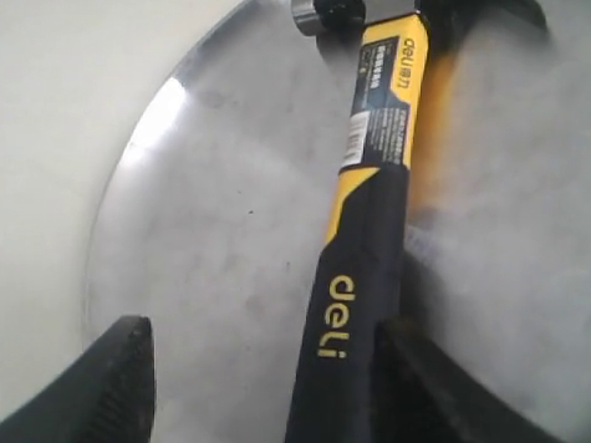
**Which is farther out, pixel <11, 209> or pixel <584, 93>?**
pixel <11, 209>

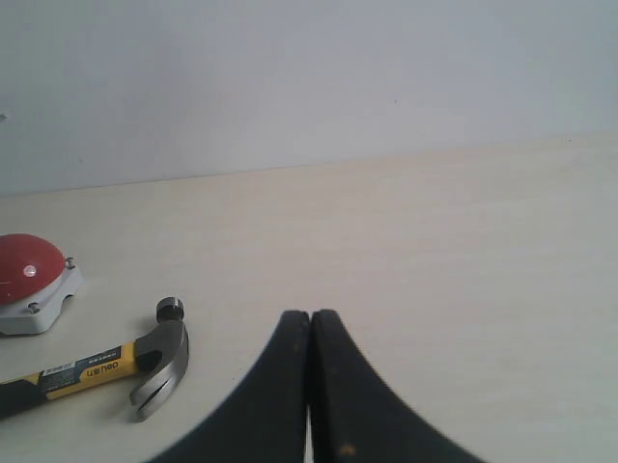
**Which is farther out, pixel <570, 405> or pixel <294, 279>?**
pixel <294, 279>

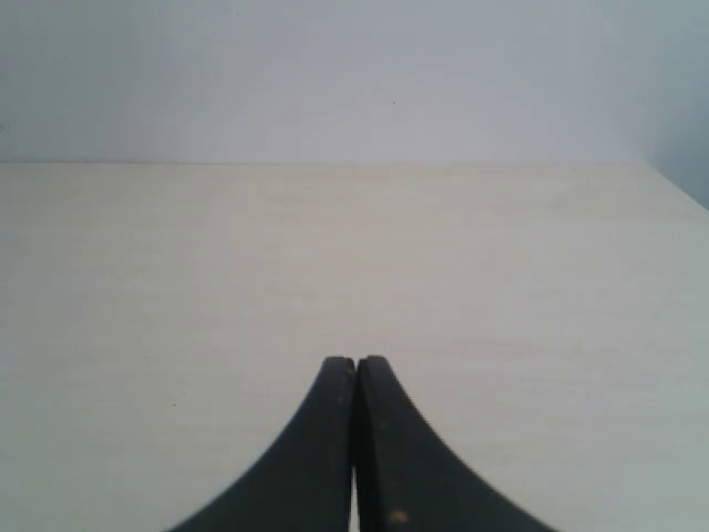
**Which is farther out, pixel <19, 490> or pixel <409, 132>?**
pixel <409, 132>

